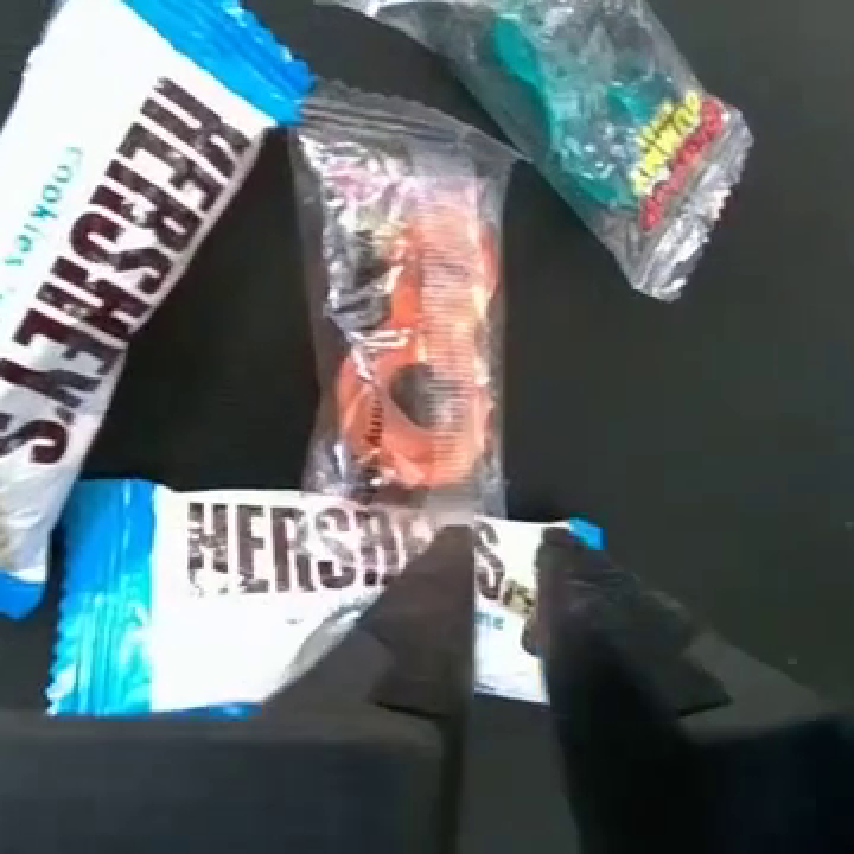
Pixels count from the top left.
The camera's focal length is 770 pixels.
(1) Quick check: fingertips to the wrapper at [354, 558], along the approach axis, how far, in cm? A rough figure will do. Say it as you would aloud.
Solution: one centimetre
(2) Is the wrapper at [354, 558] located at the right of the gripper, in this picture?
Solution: no
